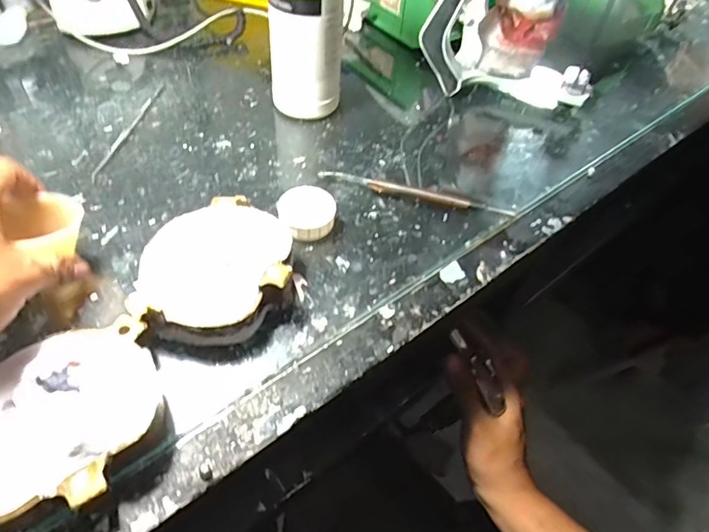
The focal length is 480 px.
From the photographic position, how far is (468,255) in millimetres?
389

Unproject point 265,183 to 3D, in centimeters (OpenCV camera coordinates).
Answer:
(-7.9, -7.3, 42.8)

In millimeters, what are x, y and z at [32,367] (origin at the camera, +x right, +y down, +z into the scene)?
(-178, 56, 266)

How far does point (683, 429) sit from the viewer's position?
44.09 inches

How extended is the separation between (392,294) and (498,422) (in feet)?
0.53

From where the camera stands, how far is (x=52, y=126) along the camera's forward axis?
1.492 feet

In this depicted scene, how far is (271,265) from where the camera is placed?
32.4cm

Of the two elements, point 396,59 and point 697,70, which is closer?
point 396,59

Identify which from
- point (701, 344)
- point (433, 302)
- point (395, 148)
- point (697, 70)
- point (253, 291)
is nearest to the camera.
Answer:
point (253, 291)

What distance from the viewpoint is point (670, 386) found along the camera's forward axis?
1142 millimetres

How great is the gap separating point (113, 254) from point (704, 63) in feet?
2.79

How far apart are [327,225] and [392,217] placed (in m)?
0.06

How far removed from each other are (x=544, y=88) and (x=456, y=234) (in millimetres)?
276

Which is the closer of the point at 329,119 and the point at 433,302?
the point at 433,302

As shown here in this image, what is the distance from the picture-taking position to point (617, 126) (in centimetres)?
53.6

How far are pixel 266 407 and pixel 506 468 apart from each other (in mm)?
226

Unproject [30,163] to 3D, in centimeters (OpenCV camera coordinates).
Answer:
(-28.2, -8.9, 42.1)

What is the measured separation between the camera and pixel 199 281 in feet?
1.02

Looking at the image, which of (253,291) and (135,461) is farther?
(253,291)

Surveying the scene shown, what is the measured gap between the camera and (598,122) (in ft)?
1.77

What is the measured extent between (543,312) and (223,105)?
3.827 feet

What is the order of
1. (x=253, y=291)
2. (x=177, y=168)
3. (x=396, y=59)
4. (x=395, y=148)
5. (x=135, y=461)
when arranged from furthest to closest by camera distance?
(x=396, y=59), (x=395, y=148), (x=177, y=168), (x=253, y=291), (x=135, y=461)

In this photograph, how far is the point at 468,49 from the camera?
59.2cm
